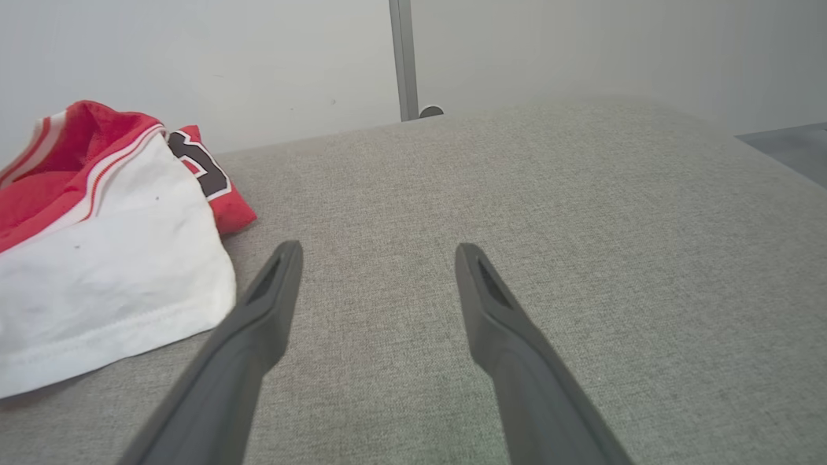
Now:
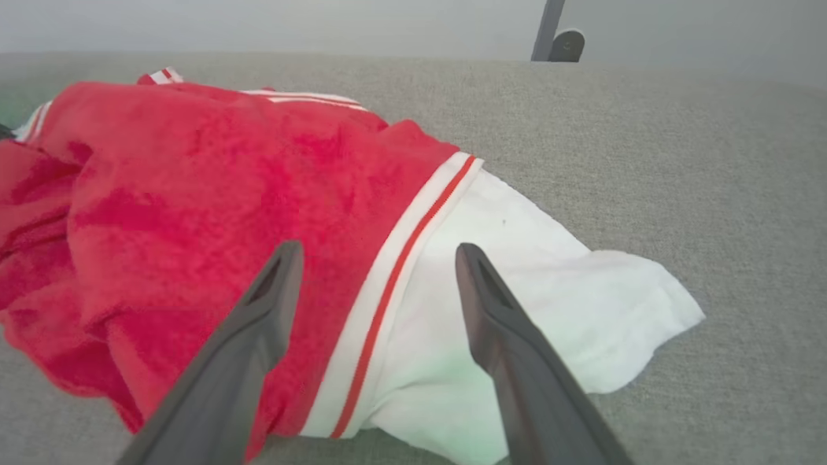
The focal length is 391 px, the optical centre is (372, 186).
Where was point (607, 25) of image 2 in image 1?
[455, 95]
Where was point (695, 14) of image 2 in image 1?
[515, 73]
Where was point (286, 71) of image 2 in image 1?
hidden
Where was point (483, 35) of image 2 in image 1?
[359, 121]
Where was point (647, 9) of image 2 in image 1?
[480, 77]
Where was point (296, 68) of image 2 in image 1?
hidden
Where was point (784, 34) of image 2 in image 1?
[585, 71]
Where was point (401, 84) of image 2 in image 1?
[274, 155]
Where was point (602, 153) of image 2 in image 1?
[428, 162]
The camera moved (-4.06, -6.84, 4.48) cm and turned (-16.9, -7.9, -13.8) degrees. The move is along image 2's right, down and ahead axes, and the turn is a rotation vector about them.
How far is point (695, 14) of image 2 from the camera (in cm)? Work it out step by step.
Same point in image 1: (515, 73)
Lens distortion: too large to triangulate
Estimated depth ~ 50.6 cm
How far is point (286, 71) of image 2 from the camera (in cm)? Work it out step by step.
Same point in image 1: hidden, so can't triangulate
Estimated depth ~ 30.8 cm
